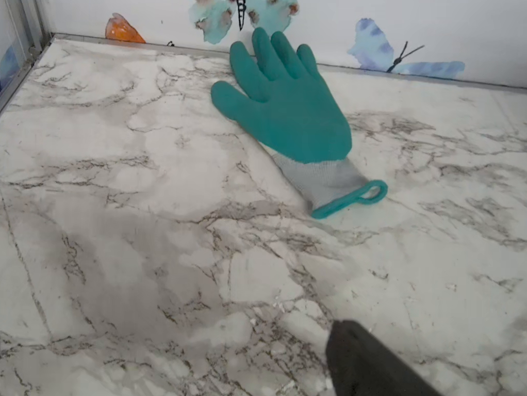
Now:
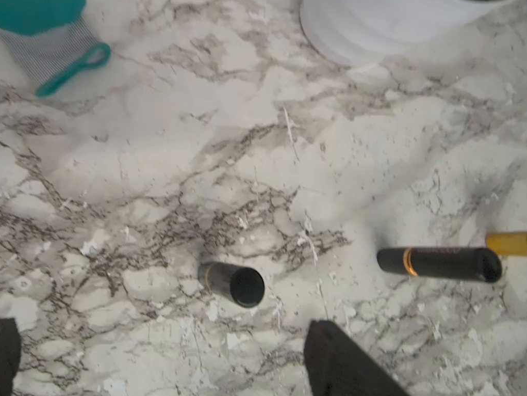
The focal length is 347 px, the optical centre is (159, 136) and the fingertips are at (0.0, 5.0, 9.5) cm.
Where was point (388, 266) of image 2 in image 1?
out of view
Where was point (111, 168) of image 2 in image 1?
[397, 311]
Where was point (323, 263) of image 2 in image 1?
out of view
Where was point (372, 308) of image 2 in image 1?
out of view
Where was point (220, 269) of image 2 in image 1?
out of view
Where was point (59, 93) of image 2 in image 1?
[330, 219]
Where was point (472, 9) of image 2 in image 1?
out of view
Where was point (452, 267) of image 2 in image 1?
out of view
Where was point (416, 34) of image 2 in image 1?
out of view
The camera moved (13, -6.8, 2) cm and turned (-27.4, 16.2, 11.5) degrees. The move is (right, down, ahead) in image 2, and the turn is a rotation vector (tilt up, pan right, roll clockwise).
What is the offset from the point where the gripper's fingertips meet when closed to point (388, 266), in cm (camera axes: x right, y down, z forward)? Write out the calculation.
In image 1: out of view, so can't triangulate
Estimated depth ≈ 27.0 cm
Right of the camera ≈ 17.8 cm
Down from the camera ≈ 9.4 cm
Offset = (right, down, depth) - fingertips = (17.8, 9.4, 27.0) - (0.0, 5.0, 9.5) = (17.8, 4.4, 17.5) cm
Is that point where the fingertips would close? no
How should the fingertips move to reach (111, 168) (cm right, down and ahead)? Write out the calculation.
In image 1: (397, 311)
Lens distortion: small
Without the rotation = (397, 311) rotated by (27.4, -16.2, -11.5) degrees = (269, 91)
Shift in x = 269 - 111 = 158 px
Pixels from centre = 269 - 159 = 110 px
Depth = (focal length · move right - pixels from centre · move ahead) / shift = (347 · 13 - 110 · 2) / 158 = (4511 - 220) / 158 = 4291 / 158 = 27.2 cm
Right of the camera ≈ -3.7 cm
Down from the camera ≈ 2.3 cm
Offset = (right, down, depth) - fingertips = (-3.7, 2.3, 27.2) - (0.0, 5.0, 9.5) = (-3.7, -2.7, 17.7) cm
Is that point where the fingertips would close? no
